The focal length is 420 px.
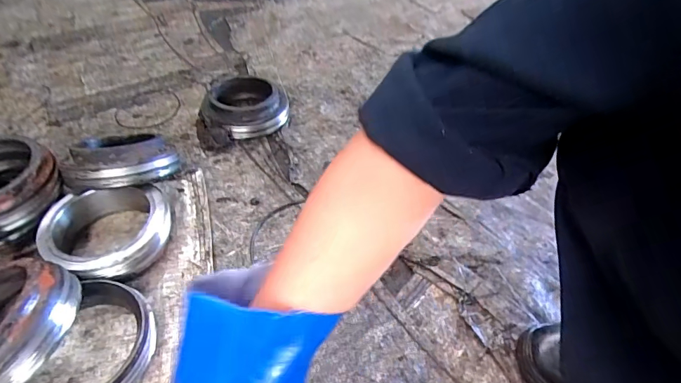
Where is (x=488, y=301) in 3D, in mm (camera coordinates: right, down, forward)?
(191, 142, 544)

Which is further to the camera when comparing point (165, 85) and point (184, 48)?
point (184, 48)

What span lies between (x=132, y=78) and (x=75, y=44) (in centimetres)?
24.4

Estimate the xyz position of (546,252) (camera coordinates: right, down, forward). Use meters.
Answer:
(0.290, 0.087, 0.597)

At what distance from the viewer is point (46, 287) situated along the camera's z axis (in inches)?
17.24

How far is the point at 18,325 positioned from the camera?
40.5cm

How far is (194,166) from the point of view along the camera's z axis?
2.303ft

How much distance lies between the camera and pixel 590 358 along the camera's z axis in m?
0.341

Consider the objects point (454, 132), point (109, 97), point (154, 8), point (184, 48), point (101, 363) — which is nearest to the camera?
point (454, 132)

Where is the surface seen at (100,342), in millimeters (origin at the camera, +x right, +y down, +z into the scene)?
(-281, 177, 495)

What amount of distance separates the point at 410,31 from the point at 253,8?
0.446 metres

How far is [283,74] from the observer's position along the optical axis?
924 millimetres

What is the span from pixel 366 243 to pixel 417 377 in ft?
0.916

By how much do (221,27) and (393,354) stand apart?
931 millimetres

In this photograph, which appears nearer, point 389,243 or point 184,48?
point 389,243

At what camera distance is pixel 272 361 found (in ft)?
0.883

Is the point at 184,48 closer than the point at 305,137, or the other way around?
the point at 305,137

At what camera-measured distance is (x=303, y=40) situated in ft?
3.414

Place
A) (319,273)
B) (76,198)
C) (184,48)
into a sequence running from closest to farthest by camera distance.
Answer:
(319,273) → (76,198) → (184,48)

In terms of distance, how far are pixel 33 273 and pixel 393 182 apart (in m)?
0.405

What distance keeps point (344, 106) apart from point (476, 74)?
0.644 meters

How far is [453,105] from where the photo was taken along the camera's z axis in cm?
22.2

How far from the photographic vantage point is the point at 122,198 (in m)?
0.604
